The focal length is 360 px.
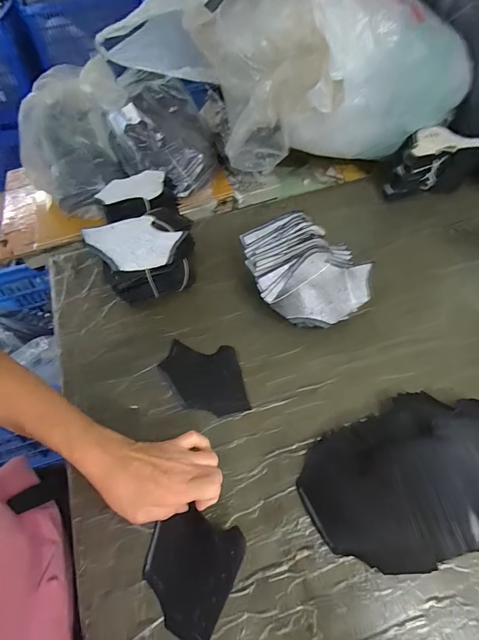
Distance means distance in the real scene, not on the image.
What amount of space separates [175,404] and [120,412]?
70 millimetres

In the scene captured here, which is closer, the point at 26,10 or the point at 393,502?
the point at 393,502

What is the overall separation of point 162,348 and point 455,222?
56.9cm

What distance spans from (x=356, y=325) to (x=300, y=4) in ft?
1.527

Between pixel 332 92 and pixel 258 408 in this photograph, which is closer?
pixel 258 408

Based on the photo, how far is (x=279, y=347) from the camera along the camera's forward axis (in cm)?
51.6

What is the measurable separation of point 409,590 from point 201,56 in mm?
899

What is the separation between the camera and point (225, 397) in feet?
1.527

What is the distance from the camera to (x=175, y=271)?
0.525 meters

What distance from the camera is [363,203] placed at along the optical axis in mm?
706

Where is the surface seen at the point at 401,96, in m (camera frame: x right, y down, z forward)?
(0.259, -0.358, 0.603)

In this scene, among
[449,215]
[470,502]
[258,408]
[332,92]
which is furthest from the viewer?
[449,215]

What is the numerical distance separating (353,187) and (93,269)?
0.525 m

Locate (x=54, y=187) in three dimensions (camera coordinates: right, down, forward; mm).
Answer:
(-359, -255, 691)

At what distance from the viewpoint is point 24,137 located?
2.381 ft

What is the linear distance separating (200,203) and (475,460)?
0.614 metres

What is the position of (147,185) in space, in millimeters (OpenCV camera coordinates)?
(-158, -228, 615)

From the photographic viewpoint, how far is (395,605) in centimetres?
33.4

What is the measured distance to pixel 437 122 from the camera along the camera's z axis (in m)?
0.685

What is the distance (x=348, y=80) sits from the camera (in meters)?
0.552

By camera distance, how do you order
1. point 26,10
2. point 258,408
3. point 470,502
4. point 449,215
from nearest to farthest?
point 470,502, point 258,408, point 449,215, point 26,10

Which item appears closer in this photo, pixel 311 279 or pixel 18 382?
pixel 18 382

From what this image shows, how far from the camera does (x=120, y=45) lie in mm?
701
